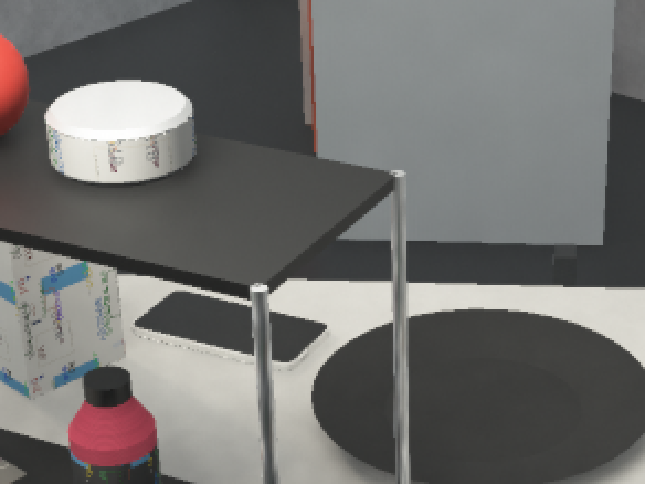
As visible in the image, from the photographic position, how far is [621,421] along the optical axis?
4.169 ft

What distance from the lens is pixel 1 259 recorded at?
1311 millimetres

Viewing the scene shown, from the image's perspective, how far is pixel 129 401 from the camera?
3.707ft

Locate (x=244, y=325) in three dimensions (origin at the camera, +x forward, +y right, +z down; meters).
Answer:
(1.429, -0.063, 0.068)

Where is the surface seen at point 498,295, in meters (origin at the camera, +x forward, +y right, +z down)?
(1.479, 0.148, 0.044)

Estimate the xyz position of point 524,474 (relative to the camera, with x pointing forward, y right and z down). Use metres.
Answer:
(1.214, 0.140, 0.161)

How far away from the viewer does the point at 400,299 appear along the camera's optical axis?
1.070 meters

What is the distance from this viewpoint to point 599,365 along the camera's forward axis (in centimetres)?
134.4

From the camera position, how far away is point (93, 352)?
1382 mm

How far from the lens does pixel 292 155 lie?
1065 millimetres

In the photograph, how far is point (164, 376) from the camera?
4.520ft

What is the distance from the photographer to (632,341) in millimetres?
1401
